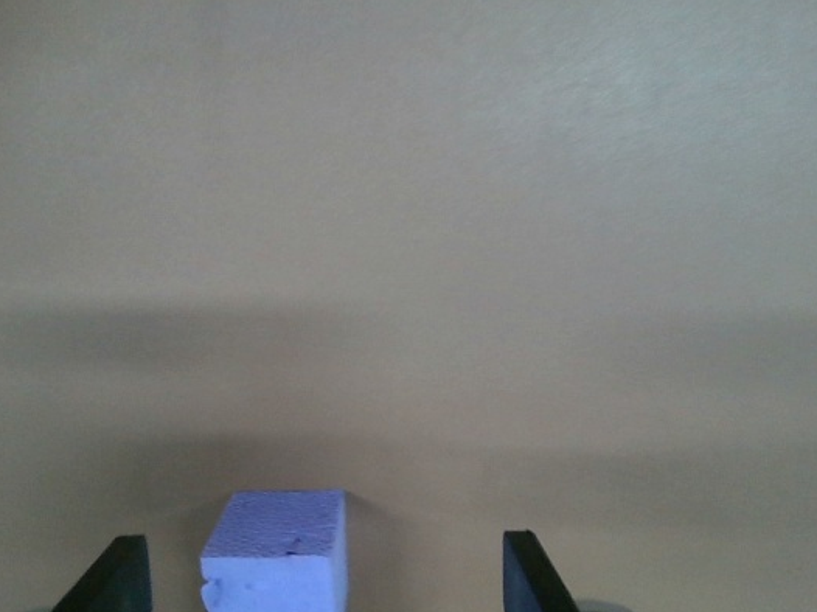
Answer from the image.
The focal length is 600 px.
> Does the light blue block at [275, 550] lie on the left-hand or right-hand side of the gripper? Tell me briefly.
To center on the light blue block at [275, 550], the arm must translate left.
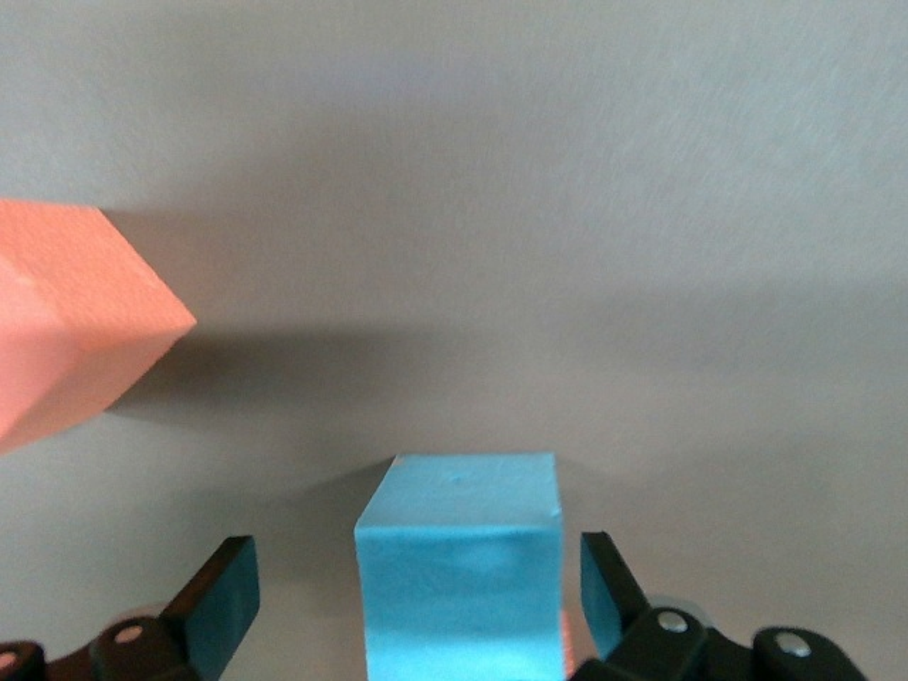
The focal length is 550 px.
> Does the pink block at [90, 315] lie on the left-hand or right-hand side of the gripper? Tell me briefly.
To center on the pink block at [90, 315], the arm must translate left.
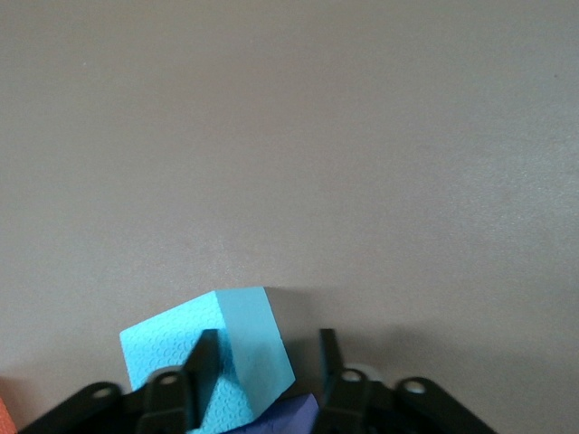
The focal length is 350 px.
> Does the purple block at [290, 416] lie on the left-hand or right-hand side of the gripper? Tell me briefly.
To center on the purple block at [290, 416], the arm must translate right.
